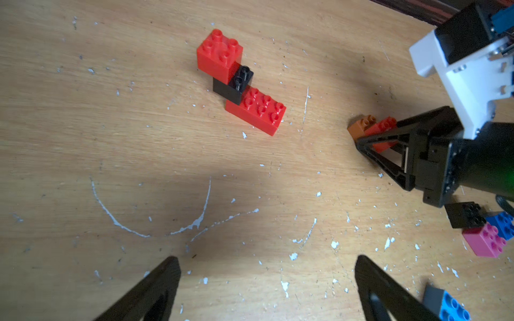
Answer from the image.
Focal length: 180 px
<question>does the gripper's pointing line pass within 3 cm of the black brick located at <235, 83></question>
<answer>no</answer>
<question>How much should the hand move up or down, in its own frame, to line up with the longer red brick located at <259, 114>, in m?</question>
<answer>up 0.043 m</answer>
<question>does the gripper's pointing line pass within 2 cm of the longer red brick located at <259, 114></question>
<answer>no</answer>
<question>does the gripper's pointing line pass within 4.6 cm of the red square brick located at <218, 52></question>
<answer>no</answer>
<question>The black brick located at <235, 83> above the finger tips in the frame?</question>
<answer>yes</answer>
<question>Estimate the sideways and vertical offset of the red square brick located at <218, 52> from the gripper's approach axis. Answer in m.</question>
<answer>left 0.041 m, then up 0.097 m</answer>
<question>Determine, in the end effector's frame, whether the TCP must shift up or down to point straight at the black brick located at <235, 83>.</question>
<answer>up</answer>
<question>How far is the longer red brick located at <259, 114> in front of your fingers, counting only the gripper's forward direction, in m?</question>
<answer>0.137 m</answer>
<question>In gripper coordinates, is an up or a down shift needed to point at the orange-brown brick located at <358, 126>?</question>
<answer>up</answer>
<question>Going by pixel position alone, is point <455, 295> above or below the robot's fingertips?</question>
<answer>below</answer>
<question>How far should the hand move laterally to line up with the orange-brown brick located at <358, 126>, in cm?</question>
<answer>right 12.5 cm</answer>
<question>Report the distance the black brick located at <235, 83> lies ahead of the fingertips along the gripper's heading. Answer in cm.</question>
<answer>12.8 cm</answer>
